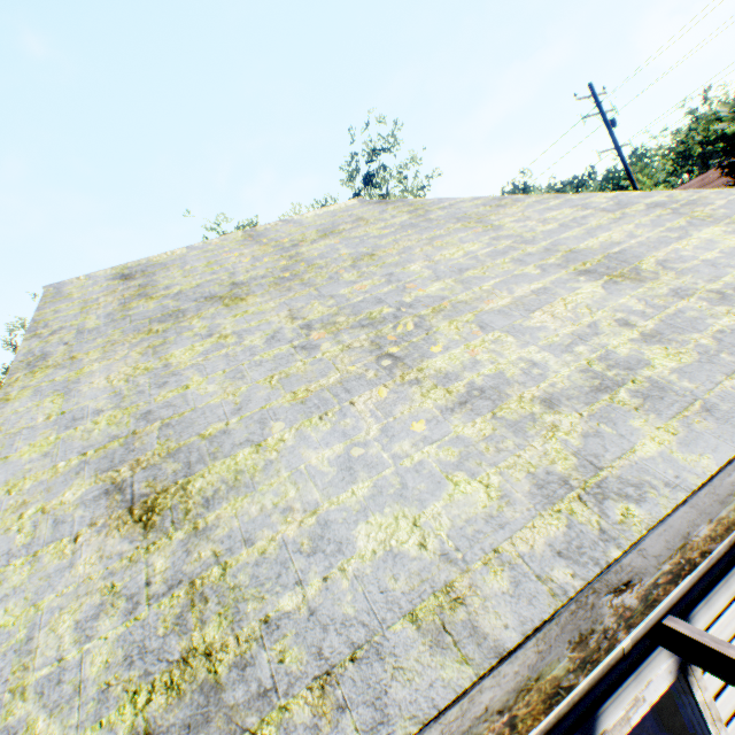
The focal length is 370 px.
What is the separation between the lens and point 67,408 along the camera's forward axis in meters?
3.17

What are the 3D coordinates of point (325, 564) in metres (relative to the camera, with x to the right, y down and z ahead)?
(-0.21, 0.99, 1.85)

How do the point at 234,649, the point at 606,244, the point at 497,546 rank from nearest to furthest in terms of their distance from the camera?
1. the point at 234,649
2. the point at 497,546
3. the point at 606,244

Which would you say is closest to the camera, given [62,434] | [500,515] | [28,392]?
[500,515]

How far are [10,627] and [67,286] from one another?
5422 mm

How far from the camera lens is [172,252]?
6.25m

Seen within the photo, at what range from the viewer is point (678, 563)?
70.2 inches

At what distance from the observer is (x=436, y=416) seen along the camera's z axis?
8.34ft

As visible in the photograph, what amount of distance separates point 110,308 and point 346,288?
10.2 ft

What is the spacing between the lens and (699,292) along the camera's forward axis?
332cm

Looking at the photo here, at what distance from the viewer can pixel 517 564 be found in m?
1.74

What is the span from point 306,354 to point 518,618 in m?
2.46

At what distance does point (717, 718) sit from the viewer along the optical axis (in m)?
2.09

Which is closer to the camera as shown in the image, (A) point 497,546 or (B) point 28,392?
(A) point 497,546

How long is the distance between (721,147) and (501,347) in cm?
3489

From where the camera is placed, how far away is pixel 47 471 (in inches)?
103

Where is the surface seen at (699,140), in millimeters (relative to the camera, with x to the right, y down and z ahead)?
(42294, -28854, 46750)

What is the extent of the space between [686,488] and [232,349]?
3.50 meters

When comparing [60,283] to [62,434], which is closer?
[62,434]

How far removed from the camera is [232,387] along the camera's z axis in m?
3.10

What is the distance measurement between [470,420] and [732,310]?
255 cm

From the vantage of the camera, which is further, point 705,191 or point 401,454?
point 705,191

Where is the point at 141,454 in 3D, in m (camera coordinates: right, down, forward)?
(-1.61, 0.62, 2.62)
